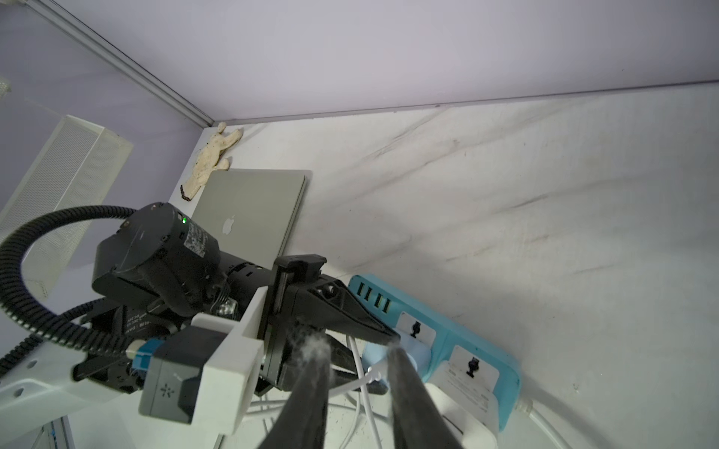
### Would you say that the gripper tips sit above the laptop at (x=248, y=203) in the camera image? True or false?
False.

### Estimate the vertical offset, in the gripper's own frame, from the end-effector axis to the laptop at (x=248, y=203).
9.4 cm down.

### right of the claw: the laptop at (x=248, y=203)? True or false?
False.

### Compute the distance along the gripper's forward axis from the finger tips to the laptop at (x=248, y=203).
36.7 cm.

